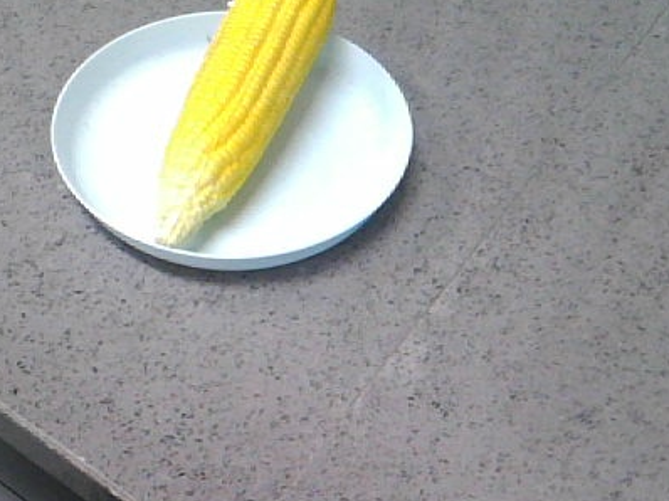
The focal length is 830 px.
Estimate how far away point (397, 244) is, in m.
0.412
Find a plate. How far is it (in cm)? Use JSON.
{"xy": [335, 158], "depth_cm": 44.1}
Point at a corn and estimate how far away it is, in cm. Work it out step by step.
Pixel: (264, 49)
Edge pixels: (192, 86), (275, 131)
Size in the image = sqrt((275 - 192)^2 + (131 - 86)^2) = 94 px
Actual size: about 4.5 cm
Distance = focal length * actual size / size in the image = 830 * 4.5 / 94 = 39.7 cm
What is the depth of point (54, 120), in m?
0.424
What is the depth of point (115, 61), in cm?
46.0
